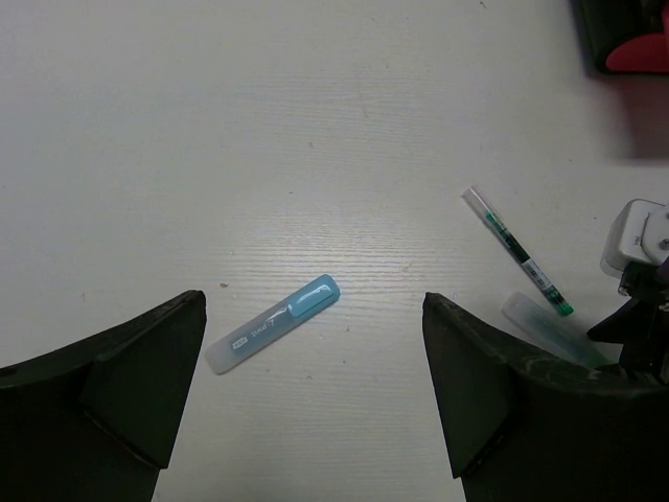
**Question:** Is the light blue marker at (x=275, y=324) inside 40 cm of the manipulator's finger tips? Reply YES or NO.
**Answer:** YES.

